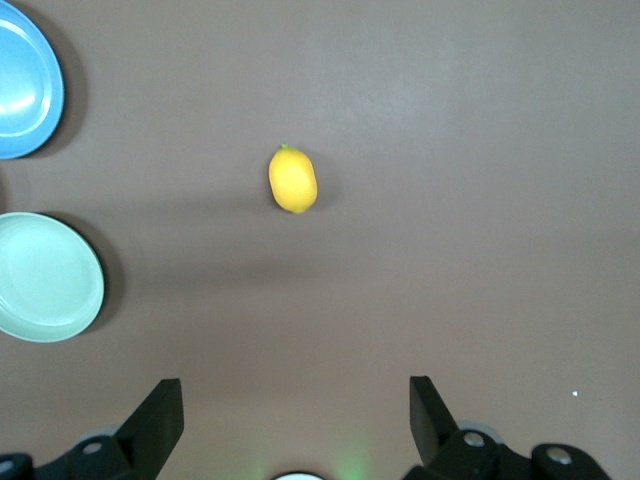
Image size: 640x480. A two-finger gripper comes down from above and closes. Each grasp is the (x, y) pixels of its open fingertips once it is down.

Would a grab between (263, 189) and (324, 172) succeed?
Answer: Yes

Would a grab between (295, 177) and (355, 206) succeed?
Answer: No

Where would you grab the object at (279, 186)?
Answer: [[264, 185], [322, 171]]

